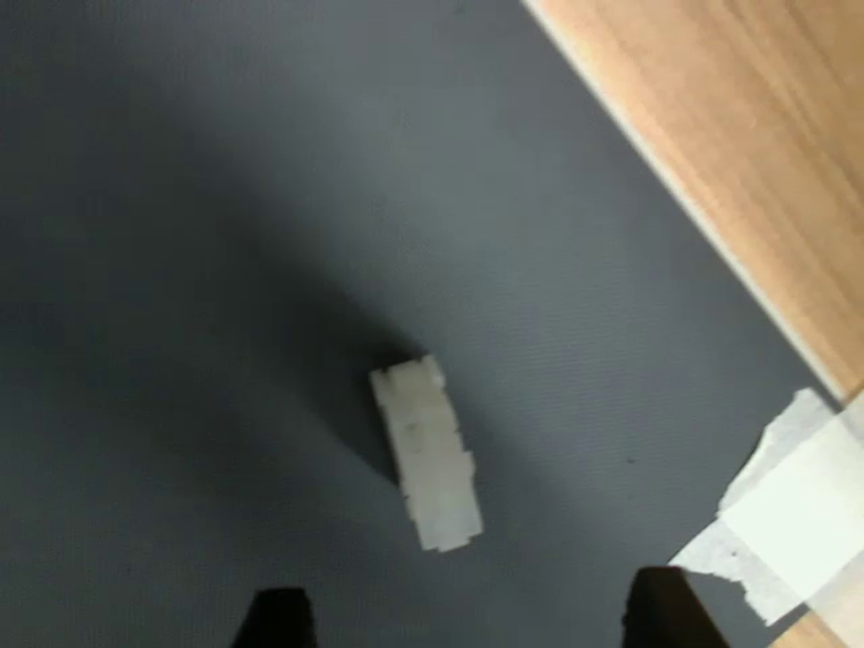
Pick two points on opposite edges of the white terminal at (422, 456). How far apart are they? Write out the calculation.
Physical size ≈ 1.2 cm
Edges: (396, 465), (463, 445)
Size in the image = √((463 - 396)² + (465 - 445)²) = 70 px
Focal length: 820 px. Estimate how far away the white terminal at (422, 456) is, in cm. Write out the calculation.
Distance = focal length × physical size / size in the image = 820 × 1.2 / 70 = 14.1 cm
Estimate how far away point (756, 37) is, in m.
0.153
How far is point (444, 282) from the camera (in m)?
0.155
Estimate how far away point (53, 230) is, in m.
0.144
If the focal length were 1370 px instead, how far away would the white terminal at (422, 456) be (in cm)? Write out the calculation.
Distance = focal length × physical size / size in the image = 1370 × 1.2 / 70 = 23.5 cm
